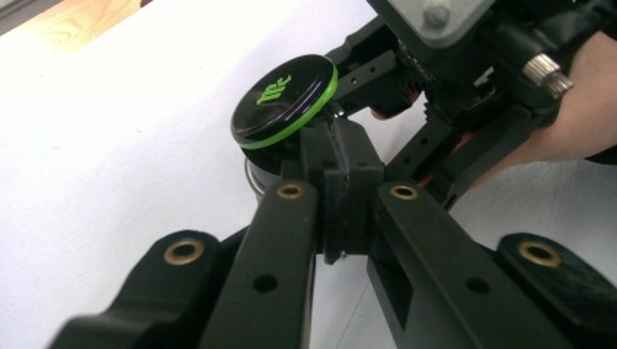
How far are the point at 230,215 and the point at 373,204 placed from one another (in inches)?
5.44

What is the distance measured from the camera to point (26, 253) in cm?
18.7

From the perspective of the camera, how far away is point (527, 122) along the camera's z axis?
0.351 ft

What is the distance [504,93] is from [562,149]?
0.06 metres

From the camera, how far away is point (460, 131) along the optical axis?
120 millimetres

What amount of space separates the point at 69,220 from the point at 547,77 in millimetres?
249

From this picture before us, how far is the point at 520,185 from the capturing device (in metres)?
0.23

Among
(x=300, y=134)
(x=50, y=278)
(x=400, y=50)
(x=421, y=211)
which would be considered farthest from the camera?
(x=50, y=278)

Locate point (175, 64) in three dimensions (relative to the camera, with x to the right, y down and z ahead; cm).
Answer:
(-11.3, -9.4, 26.9)

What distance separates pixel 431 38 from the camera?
73 millimetres

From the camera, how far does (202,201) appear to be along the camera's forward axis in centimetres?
21.0

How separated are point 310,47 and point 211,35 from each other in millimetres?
92

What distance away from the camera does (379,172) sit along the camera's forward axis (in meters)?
0.09

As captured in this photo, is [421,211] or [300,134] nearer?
[421,211]

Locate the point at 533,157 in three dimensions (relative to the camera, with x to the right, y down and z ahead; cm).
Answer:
(10.2, -0.7, 14.0)

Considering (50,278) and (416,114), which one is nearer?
(50,278)

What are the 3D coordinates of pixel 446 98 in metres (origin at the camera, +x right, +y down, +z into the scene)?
(0.051, -0.028, 0.116)

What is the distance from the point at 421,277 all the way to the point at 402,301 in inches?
0.81

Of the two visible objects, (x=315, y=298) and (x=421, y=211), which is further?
(x=315, y=298)

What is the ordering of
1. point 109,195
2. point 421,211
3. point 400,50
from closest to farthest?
point 421,211 → point 400,50 → point 109,195

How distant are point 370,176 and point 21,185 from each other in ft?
0.79

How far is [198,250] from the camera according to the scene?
2.58 inches

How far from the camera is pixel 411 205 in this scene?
76mm
